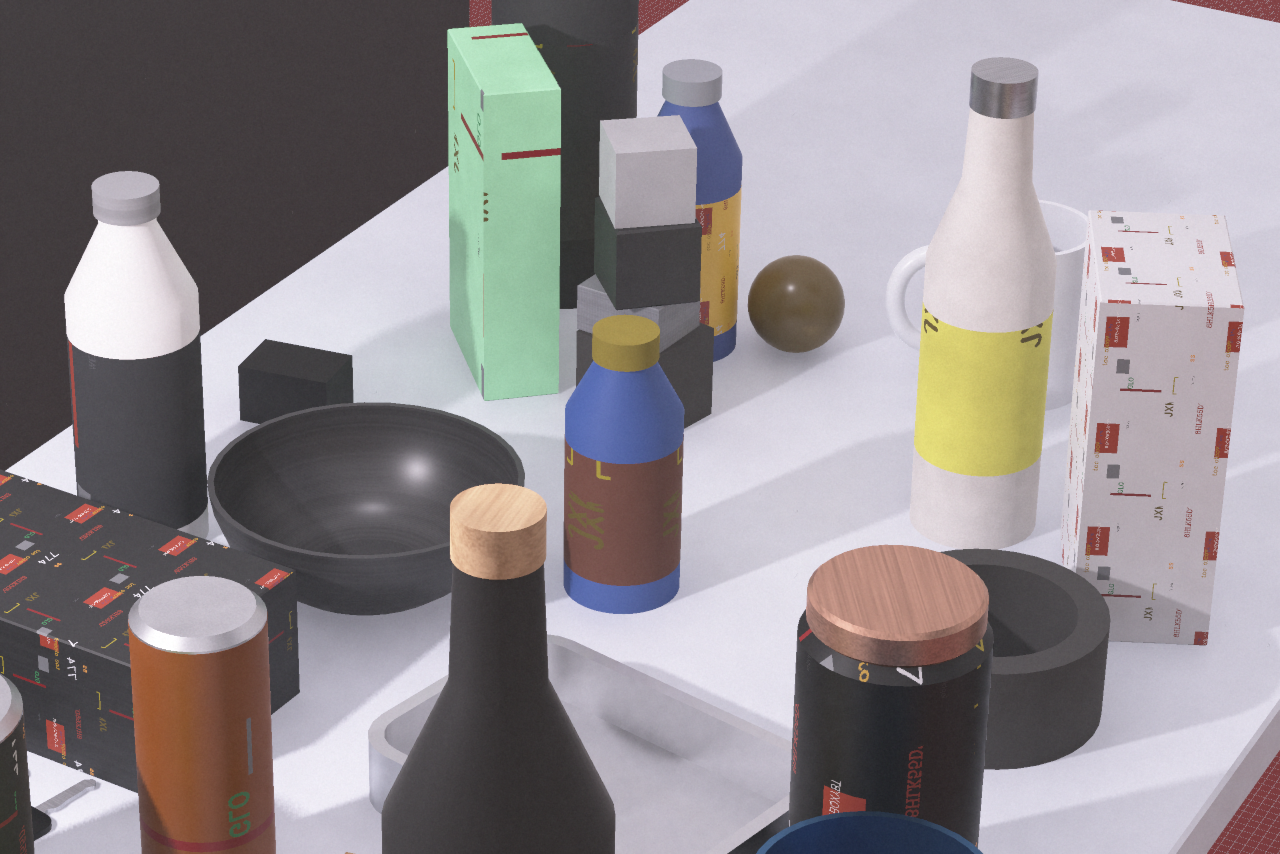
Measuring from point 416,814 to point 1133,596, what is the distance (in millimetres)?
548

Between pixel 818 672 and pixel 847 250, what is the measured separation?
2.105ft

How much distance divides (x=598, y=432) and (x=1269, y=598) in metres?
0.324

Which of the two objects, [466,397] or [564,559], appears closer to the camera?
[564,559]

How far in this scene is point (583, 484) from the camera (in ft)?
5.269

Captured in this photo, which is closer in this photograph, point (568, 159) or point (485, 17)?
point (568, 159)

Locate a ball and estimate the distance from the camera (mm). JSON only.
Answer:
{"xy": [796, 303], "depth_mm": 1828}

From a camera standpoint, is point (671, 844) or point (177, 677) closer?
point (177, 677)

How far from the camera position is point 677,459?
1609 millimetres

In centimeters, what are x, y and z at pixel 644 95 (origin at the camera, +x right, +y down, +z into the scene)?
(0.3, -19.8, 214.8)

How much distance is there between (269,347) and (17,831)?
466 millimetres

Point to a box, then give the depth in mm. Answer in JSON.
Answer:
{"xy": [504, 210], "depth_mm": 1758}

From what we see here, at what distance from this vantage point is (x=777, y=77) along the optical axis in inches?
85.67

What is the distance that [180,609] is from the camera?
1.373 m

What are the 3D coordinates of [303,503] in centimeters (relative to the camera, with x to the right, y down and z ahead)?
(-15.7, 3.6, 168.1)

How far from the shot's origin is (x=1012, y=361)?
1.640 metres

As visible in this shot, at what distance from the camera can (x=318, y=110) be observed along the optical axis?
243.2cm

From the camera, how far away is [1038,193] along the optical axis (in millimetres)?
2037

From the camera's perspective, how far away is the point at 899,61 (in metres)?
2.201
